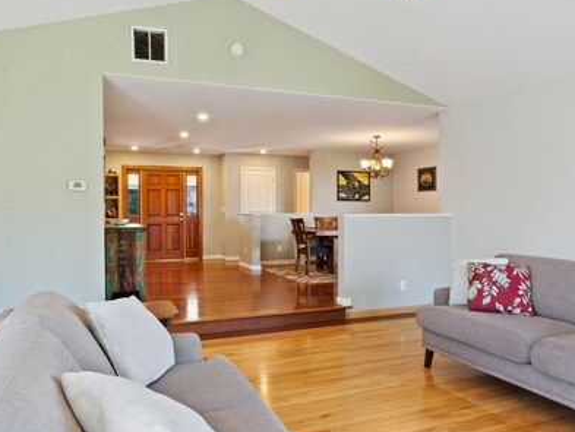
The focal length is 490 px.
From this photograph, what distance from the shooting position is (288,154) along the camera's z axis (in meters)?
10.4

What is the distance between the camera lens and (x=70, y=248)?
4.42 meters

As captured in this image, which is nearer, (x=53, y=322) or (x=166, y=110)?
(x=53, y=322)

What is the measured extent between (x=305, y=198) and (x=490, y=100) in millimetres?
5951

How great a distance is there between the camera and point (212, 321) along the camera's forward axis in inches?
193

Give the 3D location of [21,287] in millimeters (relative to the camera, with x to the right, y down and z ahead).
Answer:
(-2270, 614, 4329)

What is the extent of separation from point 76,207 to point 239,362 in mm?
1968

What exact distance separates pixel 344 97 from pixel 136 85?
213 cm

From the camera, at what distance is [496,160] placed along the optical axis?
17.0 ft

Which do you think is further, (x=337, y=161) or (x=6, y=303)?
(x=337, y=161)

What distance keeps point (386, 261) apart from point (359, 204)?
448 centimetres

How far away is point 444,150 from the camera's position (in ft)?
19.6

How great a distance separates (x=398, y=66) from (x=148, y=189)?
6601 millimetres

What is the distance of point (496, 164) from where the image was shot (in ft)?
17.0

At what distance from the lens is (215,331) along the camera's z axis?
16.1ft

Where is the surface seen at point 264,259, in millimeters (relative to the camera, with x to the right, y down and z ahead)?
(-438, 849, 9564)

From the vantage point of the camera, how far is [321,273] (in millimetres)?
8155

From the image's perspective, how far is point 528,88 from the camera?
4730 mm

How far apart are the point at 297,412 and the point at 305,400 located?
7.7 inches

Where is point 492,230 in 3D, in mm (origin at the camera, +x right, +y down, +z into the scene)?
(2232, 161, 5285)

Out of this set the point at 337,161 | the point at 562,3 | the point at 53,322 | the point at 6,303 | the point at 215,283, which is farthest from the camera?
the point at 337,161

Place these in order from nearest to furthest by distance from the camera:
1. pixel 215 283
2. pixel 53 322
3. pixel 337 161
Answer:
1. pixel 53 322
2. pixel 215 283
3. pixel 337 161

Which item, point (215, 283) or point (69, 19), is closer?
point (69, 19)
